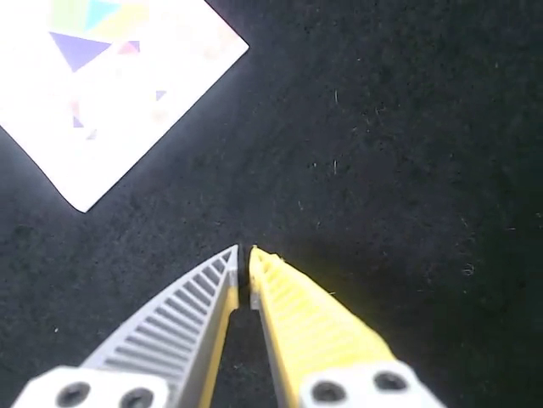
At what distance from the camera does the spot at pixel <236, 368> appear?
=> Roughly 160 mm from the viewpoint.
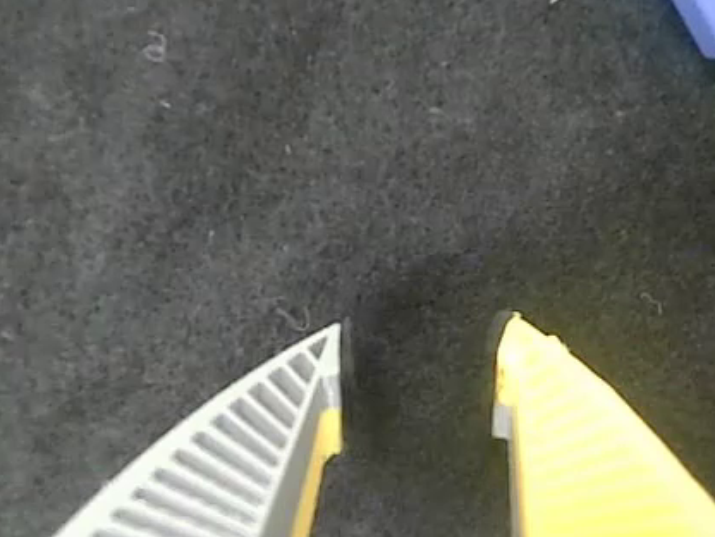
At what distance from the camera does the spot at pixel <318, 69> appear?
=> Roughly 124 mm from the viewpoint.
